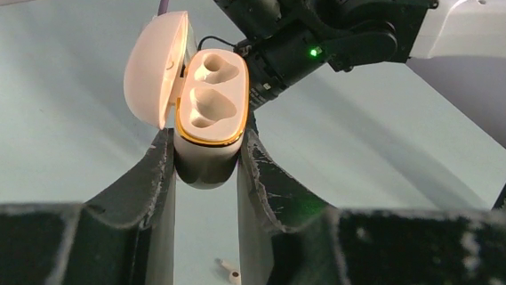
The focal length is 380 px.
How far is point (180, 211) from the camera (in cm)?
46.1
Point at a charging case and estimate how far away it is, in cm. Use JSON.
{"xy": [206, 90], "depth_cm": 12.9}
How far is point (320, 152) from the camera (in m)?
0.60
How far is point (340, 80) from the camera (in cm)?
73.8
